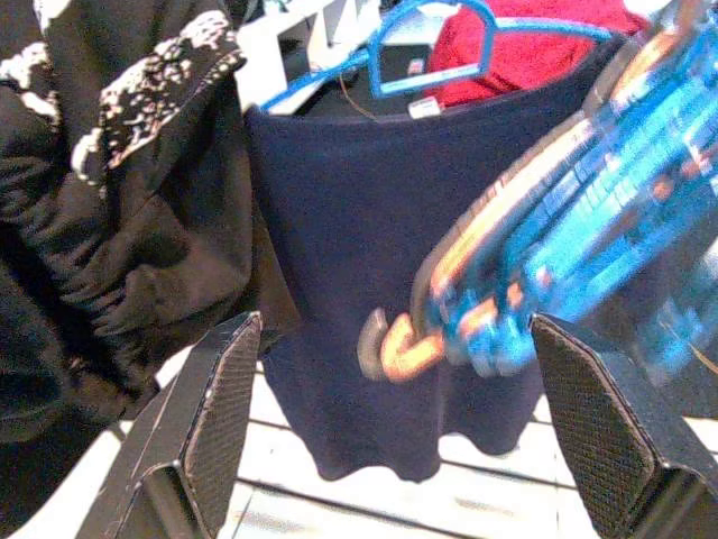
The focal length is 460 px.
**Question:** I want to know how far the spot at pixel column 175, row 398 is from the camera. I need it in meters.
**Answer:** ~0.077 m

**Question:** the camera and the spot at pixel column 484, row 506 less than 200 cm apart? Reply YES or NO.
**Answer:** YES

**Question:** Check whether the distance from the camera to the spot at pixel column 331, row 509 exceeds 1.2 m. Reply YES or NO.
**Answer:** NO

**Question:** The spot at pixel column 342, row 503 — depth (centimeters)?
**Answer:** ~75.7 cm

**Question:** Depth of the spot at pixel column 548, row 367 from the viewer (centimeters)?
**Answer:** ~10.4 cm

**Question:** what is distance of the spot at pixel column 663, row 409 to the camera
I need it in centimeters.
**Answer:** ~7.5 cm

